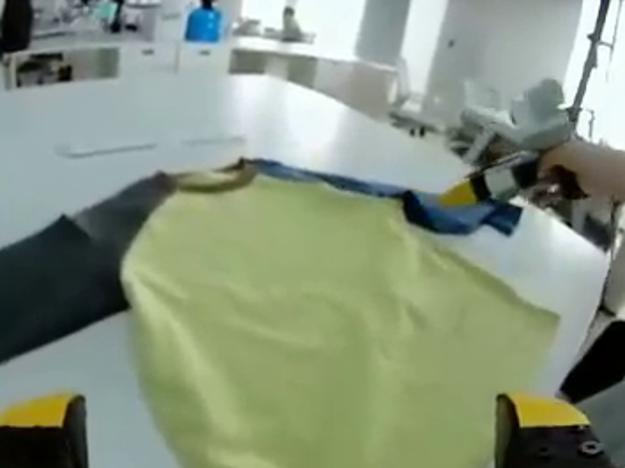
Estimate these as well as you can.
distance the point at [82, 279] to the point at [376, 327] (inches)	9.4
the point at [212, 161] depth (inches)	20.0
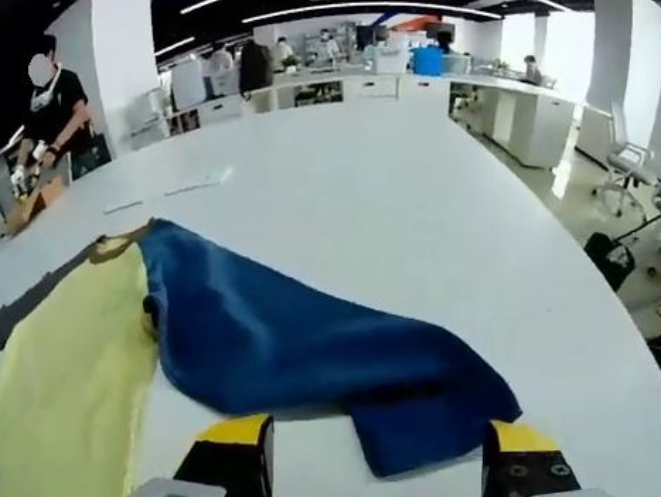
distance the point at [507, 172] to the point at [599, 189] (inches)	103.1
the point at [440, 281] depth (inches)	8.2
